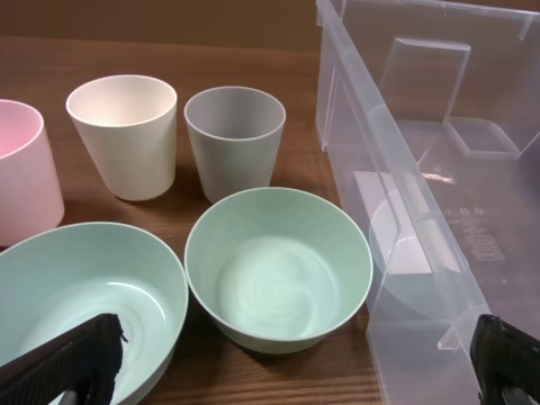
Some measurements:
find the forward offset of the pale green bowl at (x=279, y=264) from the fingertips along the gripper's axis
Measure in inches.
6.3
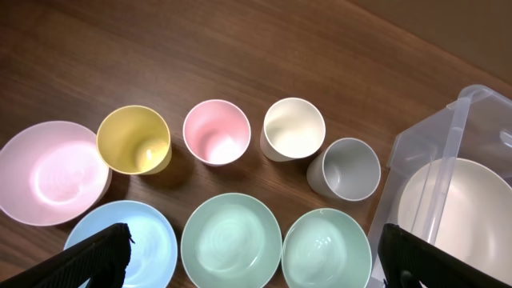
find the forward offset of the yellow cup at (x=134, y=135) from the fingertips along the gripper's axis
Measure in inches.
9.4
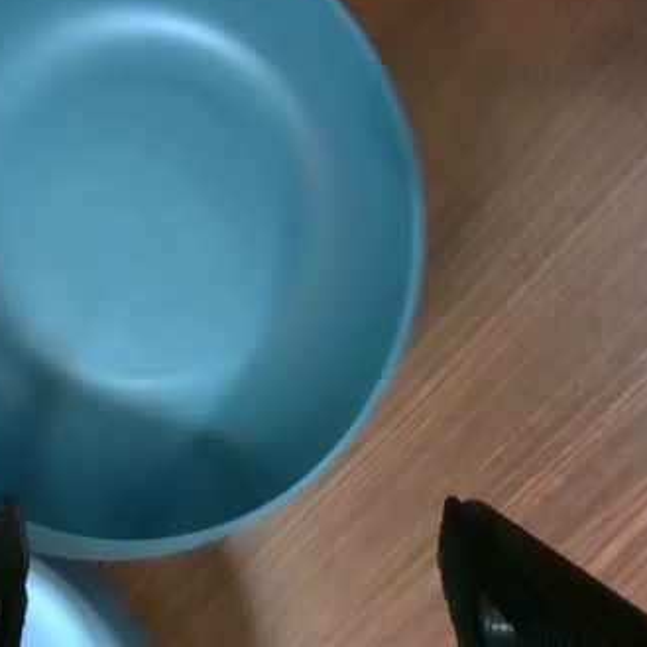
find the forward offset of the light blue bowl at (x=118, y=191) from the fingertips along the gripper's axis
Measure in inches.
6.3
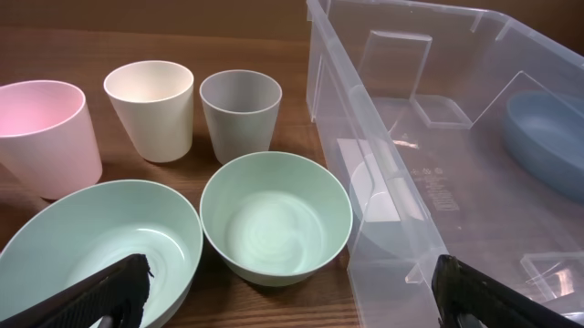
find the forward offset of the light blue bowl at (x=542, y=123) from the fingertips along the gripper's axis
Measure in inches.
10.3
